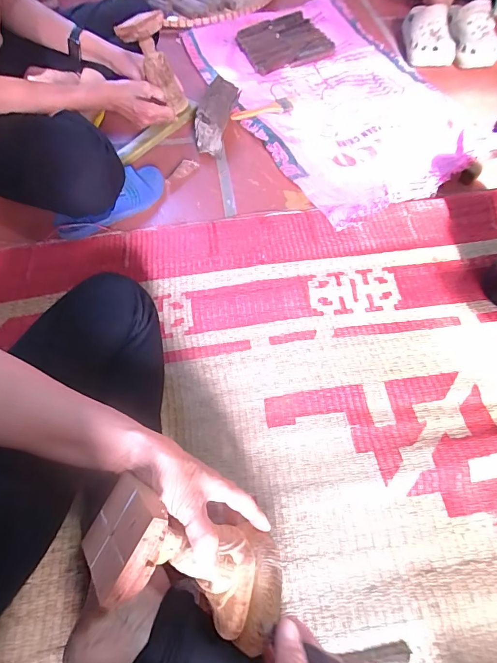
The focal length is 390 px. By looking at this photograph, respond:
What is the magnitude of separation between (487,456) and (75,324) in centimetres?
52.7

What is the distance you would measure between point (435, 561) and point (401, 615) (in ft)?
0.234

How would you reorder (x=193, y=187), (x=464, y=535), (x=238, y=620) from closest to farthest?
(x=238, y=620) < (x=464, y=535) < (x=193, y=187)

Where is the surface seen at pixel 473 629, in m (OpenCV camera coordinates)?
(0.235, 0.312, 0.408)

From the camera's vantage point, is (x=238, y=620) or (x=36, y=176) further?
(x=36, y=176)

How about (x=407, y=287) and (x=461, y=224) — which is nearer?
(x=407, y=287)

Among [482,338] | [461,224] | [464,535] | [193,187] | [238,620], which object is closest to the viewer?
[238,620]

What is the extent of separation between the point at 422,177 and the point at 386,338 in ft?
1.155

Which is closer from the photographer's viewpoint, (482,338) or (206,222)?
(482,338)

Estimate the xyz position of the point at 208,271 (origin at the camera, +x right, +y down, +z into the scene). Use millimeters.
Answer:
(-68, -101, 650)

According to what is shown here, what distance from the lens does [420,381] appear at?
0.549 metres

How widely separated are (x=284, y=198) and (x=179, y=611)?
64.4 cm

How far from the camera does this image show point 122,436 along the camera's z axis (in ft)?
1.103

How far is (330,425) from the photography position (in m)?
0.520

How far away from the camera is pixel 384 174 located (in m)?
0.737

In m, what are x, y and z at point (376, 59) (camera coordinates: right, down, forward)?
(0.317, -0.671, 0.951)

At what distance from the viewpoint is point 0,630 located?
41.3 centimetres

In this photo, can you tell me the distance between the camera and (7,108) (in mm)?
659

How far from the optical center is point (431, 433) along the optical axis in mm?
509

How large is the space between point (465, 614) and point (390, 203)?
1.996 ft

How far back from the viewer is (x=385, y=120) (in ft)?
2.642

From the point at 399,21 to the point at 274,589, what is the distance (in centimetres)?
142.1

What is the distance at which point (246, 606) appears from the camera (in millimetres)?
343
